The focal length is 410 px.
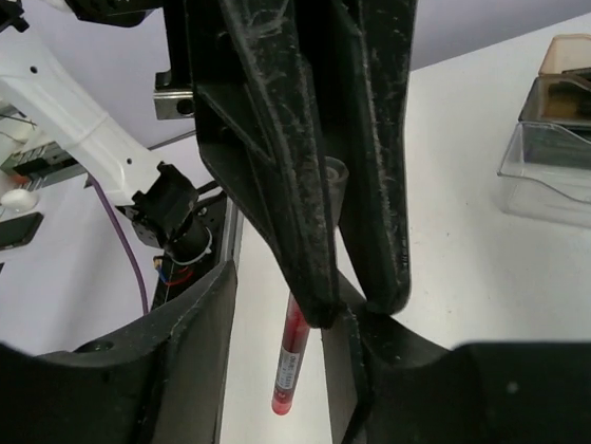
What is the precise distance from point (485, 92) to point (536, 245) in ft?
0.887

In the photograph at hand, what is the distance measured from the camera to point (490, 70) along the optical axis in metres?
0.613

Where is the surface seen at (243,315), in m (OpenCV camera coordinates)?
(-0.063, 0.112, 0.497)

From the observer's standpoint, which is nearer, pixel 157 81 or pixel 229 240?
pixel 157 81

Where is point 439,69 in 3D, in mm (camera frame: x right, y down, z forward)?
(230, -244, 660)

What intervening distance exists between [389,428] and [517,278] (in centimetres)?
40.3

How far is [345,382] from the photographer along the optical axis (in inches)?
3.17

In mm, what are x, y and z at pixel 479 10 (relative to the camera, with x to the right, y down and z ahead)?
(292, -335, 651)

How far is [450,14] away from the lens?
656 mm

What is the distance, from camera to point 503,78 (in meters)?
0.590

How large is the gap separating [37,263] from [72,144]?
43.0 centimetres

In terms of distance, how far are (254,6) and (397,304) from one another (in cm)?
7.1

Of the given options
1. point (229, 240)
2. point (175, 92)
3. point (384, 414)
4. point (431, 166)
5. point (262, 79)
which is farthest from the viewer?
point (229, 240)

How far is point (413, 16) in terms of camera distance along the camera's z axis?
0.091 m

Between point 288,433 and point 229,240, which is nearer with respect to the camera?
point 288,433

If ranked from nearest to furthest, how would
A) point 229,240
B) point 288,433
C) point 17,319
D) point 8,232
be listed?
point 288,433 → point 229,240 → point 17,319 → point 8,232

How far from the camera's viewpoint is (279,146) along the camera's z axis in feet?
0.285

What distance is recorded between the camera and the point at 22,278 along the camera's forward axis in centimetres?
72.6

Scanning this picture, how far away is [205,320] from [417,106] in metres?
0.596

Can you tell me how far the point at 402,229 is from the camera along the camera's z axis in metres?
0.092

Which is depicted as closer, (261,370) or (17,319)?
(261,370)

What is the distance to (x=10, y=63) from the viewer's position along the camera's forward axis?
14.38 inches

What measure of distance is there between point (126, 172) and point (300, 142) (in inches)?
16.06
